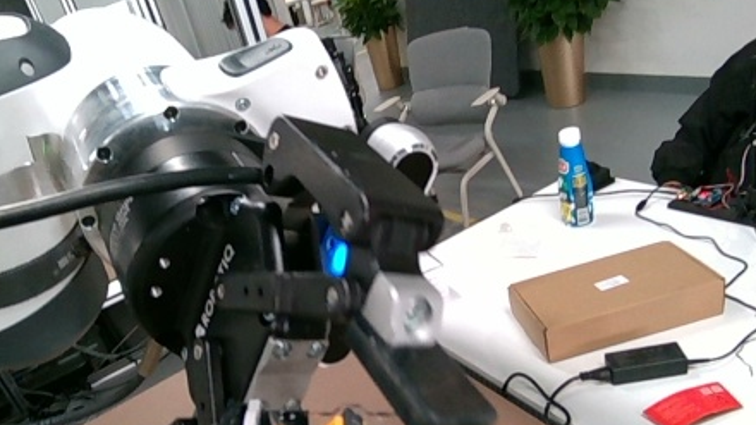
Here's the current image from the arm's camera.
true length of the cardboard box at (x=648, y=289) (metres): 0.305
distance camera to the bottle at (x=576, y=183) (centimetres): 138.0
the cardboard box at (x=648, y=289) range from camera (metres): 1.048
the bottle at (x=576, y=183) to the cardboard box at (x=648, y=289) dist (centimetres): 39.6
